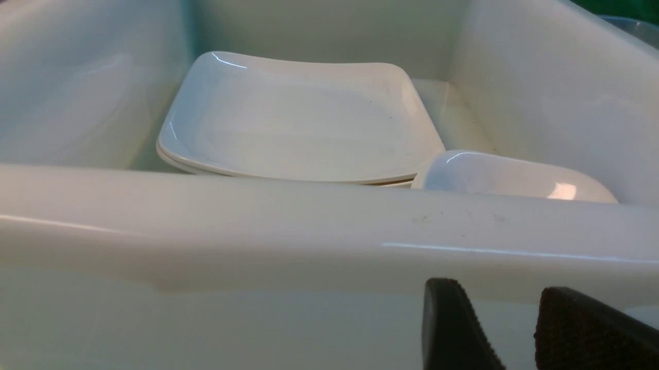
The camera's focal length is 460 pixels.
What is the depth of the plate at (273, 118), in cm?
39.1
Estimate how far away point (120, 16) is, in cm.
36.7
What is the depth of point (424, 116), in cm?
41.9
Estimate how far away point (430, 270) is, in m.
0.139
